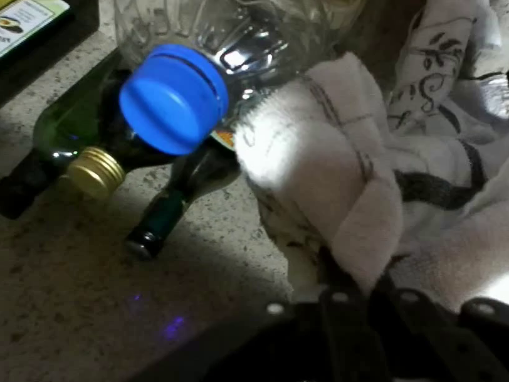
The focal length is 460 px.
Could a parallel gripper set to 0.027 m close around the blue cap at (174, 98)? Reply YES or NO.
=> NO
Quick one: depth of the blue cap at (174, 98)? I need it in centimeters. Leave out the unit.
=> 18.4
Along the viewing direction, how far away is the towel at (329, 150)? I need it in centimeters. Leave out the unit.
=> 15.2
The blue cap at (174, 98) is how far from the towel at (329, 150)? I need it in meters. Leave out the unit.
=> 0.071
